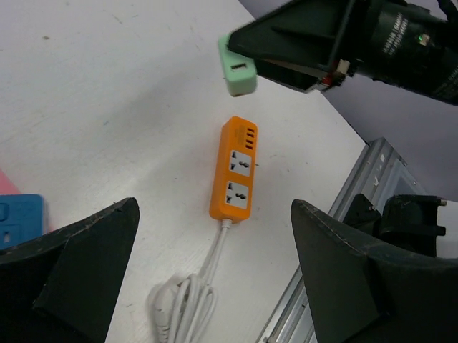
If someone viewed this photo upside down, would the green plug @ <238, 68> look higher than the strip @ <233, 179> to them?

no

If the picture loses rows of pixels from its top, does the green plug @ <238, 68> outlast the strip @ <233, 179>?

no

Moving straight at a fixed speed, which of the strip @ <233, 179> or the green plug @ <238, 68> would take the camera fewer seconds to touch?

the green plug

